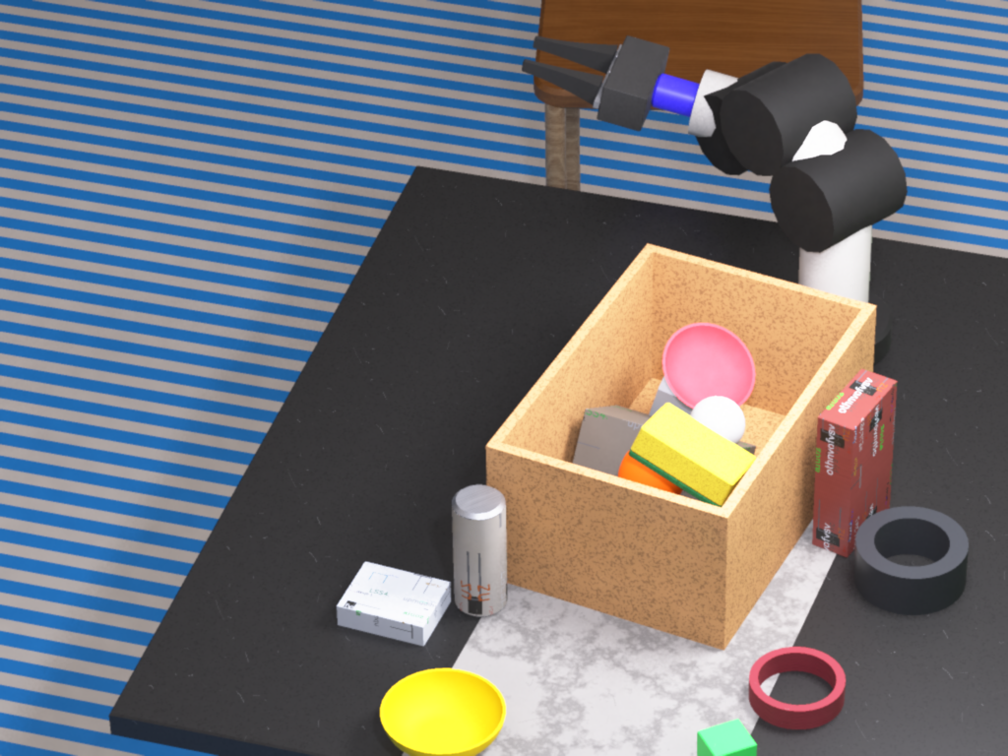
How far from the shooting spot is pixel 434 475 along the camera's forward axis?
398.6 centimetres

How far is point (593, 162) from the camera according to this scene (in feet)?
18.795

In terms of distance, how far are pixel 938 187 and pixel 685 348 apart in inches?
70.68

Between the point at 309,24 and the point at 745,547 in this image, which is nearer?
the point at 745,547

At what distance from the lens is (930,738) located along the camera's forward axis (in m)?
3.655

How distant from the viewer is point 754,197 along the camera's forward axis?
5650mm

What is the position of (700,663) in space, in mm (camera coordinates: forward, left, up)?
(3745, -193, -282)

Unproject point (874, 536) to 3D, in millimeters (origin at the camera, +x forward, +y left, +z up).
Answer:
(3821, -372, -160)

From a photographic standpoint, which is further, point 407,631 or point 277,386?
point 277,386

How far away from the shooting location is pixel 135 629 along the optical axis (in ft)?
16.074

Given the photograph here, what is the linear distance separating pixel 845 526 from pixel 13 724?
4.445 feet

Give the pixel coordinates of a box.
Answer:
[394,603]

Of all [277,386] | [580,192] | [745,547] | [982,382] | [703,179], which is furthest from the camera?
[703,179]

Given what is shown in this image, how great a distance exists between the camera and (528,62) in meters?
4.372

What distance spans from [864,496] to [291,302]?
5.751 feet

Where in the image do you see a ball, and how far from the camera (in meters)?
(721,417), 3.805 meters

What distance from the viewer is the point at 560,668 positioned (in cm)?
374.2

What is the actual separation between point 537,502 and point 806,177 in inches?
19.29

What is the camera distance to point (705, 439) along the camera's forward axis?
376.5 centimetres
